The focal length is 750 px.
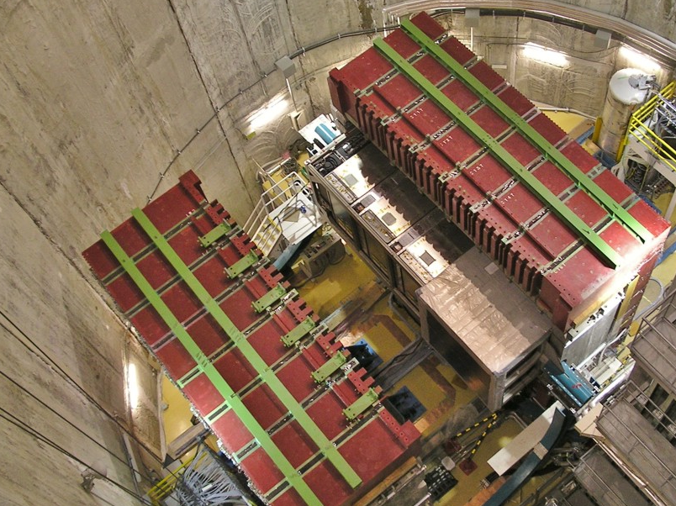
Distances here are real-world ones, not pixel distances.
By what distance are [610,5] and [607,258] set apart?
676cm

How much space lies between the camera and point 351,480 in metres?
11.9

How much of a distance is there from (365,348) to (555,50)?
8259mm

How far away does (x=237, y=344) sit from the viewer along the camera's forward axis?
516 inches

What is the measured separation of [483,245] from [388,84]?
377 centimetres

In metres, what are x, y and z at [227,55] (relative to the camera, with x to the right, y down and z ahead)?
(-2.33, -4.19, 16.13)

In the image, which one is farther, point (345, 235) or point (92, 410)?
point (345, 235)

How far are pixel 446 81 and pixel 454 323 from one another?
15.6 feet

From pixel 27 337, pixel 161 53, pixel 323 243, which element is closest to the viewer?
pixel 27 337

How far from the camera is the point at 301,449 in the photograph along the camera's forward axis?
486 inches

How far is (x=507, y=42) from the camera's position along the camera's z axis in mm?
18065

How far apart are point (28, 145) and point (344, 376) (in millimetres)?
6268

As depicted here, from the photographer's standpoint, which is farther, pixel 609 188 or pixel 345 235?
pixel 345 235

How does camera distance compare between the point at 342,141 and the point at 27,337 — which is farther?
the point at 342,141

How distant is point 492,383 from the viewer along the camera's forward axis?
13143 millimetres

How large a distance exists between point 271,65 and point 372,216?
16.5 ft

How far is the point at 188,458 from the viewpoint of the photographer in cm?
1538

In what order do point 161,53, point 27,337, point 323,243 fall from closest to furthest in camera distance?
1. point 27,337
2. point 161,53
3. point 323,243

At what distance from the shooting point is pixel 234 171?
1777cm

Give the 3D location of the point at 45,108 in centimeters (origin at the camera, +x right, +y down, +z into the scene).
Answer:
(-469, -232, 1239)

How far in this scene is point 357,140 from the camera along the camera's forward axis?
50.9ft

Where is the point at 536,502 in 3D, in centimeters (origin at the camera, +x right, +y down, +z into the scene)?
(385, 482, 1441)

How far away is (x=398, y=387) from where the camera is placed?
52.9 feet
